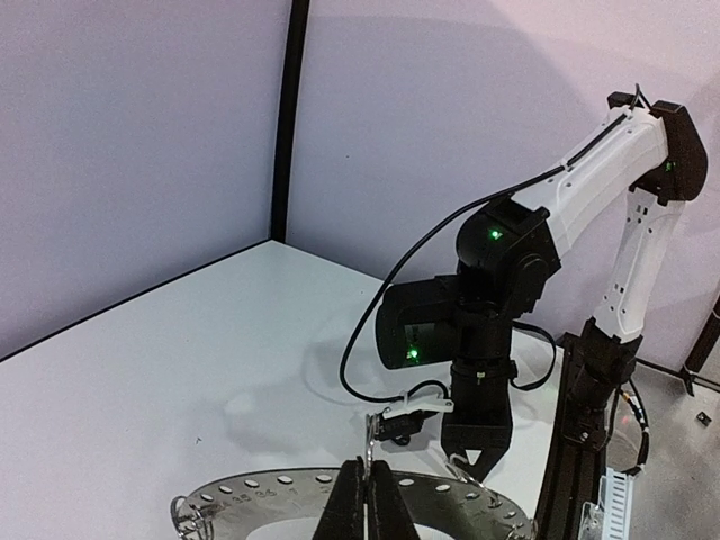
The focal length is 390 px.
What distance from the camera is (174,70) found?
562mm

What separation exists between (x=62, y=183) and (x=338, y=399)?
521 mm

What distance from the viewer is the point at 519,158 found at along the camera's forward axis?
63.8cm

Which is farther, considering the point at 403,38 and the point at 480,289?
the point at 403,38

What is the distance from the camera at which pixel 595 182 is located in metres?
0.279

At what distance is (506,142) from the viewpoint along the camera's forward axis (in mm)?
640

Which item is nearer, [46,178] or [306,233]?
[46,178]

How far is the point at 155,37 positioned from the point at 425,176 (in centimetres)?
56.5

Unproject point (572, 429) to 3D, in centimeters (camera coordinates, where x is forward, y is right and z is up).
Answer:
(44.5, 30.5, -21.8)

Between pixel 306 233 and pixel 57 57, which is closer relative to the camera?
pixel 57 57

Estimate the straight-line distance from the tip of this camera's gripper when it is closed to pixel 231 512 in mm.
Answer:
72

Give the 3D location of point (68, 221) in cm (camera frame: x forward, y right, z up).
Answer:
(49.5, -45.0, 8.0)

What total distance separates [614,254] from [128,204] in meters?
0.879

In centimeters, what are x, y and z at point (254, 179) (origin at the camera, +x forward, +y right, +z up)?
(85.0, -22.2, 21.1)

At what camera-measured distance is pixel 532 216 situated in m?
0.280

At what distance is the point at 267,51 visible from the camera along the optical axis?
72.2 centimetres

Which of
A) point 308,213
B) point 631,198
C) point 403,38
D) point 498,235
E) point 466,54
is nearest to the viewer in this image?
point 498,235

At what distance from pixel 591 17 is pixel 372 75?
44.6 cm

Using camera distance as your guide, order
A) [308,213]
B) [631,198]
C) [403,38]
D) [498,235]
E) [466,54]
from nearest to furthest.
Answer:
[498,235], [631,198], [466,54], [403,38], [308,213]

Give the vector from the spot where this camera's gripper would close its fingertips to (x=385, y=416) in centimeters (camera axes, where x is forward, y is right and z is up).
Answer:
(27.6, 3.1, -9.2)

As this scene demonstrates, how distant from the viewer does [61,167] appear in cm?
45.4

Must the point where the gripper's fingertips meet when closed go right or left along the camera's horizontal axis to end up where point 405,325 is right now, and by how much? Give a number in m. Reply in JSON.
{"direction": "right", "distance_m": 0.039}

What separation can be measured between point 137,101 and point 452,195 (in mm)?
599

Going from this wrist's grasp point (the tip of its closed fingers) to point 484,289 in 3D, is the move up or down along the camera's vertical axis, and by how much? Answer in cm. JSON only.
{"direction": "up", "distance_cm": 3.9}

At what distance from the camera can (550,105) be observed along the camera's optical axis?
576 mm

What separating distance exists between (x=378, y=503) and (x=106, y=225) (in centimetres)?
66.0

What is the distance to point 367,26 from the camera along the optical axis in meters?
0.686
